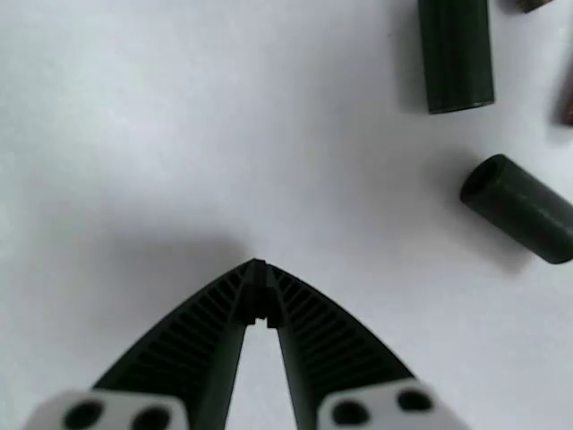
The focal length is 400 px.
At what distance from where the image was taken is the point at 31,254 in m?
0.143

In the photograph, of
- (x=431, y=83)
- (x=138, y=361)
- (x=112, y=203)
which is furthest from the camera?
(x=112, y=203)

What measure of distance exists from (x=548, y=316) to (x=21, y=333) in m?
0.184

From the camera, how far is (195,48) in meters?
0.129

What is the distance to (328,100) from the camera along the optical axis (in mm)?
129

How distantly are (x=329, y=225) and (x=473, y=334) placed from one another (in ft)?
0.201

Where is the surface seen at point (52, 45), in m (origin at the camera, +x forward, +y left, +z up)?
(0.132, 0.076, 0.055)

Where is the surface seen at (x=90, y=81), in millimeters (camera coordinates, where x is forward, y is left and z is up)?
(133, 64, 43)

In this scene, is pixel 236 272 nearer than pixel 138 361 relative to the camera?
No

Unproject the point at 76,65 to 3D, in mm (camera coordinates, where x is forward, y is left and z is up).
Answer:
(132, 69, 48)

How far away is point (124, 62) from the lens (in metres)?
0.131

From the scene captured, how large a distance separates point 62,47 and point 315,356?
0.407ft

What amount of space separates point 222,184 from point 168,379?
0.224ft

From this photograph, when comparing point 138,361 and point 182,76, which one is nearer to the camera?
point 138,361

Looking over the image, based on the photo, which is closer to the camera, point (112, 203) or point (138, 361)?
point (138, 361)

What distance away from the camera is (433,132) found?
0.128 meters

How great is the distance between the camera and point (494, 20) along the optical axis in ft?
0.402

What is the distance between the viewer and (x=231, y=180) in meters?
0.135

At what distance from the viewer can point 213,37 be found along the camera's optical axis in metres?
0.128

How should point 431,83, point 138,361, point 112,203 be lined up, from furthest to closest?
point 112,203
point 431,83
point 138,361

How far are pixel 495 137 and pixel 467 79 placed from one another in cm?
2.6

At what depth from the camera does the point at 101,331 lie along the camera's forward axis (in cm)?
14.6

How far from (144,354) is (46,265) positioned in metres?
0.077
